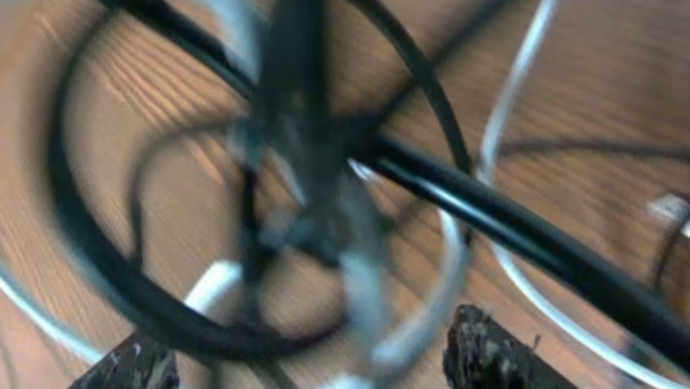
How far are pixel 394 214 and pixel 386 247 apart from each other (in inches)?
0.67

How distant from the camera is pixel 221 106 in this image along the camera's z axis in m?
0.372

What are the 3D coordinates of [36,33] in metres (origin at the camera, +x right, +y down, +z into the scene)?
(-0.369, -0.193, 0.588)

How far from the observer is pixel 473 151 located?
0.263 m

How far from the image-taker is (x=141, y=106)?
0.427 meters

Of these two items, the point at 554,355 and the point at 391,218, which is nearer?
the point at 554,355

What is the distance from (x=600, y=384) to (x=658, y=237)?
0.061 metres

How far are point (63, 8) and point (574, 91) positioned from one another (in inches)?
22.10

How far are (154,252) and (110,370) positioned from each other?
1.026 feet

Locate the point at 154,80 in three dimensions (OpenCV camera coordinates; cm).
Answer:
(-16.1, -9.7, 42.8)

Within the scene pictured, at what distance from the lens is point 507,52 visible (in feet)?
0.882

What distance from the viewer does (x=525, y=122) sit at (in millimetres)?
254

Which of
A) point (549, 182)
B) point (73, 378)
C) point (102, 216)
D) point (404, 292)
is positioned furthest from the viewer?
point (102, 216)

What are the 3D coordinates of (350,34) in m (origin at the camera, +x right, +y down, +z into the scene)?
(0.003, -0.100, 0.328)

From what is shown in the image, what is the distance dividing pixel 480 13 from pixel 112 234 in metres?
0.302

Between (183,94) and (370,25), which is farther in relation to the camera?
(183,94)

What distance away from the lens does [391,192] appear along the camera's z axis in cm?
28.0

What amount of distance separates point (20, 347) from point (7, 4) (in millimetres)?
423

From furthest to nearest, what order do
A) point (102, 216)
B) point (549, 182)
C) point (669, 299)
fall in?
point (102, 216) → point (549, 182) → point (669, 299)

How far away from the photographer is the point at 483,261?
0.806 feet

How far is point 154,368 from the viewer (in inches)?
3.21

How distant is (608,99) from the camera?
9.38 inches

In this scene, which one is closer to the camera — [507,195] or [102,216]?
[507,195]
